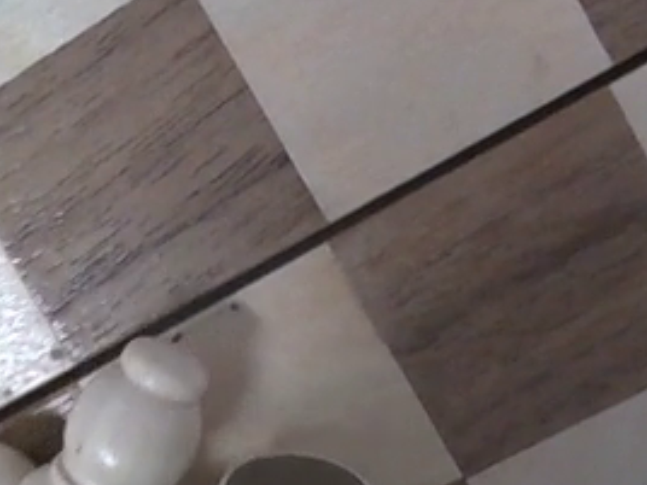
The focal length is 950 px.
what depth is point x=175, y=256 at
approximately 9.6 cm

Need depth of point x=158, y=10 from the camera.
approximately 9.2 cm

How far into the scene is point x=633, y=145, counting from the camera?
approximately 9.0 cm

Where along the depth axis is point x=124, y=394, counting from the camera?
approximately 8.9 cm

